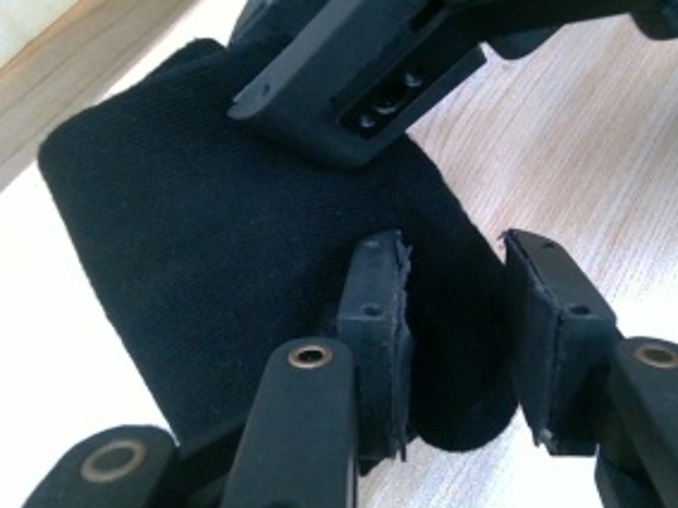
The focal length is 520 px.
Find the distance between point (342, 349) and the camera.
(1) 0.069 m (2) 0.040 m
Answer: (1) 0.069 m
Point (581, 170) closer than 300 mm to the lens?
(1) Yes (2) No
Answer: (1) Yes
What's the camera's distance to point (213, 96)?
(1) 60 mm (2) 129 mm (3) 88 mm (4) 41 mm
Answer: (3) 88 mm
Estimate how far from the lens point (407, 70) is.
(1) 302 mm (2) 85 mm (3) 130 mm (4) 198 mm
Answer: (2) 85 mm
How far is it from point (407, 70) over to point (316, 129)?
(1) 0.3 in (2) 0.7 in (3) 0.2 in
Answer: (2) 0.7 in
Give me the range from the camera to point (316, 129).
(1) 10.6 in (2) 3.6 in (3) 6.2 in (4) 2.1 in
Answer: (2) 3.6 in
